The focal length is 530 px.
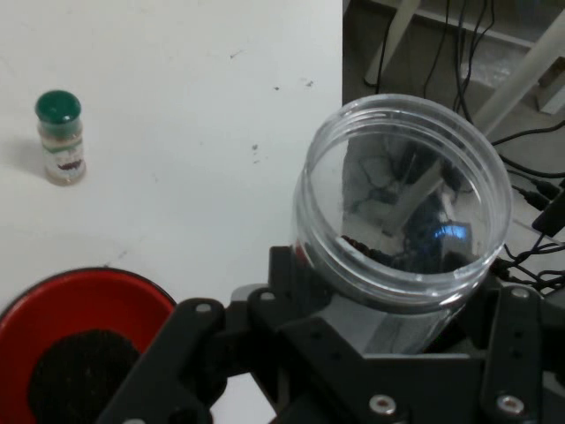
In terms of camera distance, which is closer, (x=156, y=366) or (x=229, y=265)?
(x=156, y=366)

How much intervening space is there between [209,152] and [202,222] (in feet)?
0.293

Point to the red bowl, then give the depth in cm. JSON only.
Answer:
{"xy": [84, 301], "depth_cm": 45.6}

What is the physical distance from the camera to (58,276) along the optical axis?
1.422 ft

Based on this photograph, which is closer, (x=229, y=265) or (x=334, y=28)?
(x=229, y=265)

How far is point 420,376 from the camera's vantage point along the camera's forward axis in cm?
11.2

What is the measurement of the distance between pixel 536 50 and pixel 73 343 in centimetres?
72.9

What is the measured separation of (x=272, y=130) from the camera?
2.089 feet

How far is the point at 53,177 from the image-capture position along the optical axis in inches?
20.79

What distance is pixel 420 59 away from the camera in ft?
5.122

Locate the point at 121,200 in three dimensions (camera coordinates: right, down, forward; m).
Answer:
(-0.165, -0.010, 0.547)

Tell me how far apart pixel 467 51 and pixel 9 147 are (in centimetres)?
135.2

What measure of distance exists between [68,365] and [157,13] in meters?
0.445

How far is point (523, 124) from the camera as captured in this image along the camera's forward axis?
5.014 feet

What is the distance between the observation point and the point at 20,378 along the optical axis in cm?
43.0

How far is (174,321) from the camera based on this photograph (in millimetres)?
132

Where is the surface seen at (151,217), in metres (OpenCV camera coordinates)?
(-0.134, 0.007, 0.546)

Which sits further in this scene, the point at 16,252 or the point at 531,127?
the point at 531,127
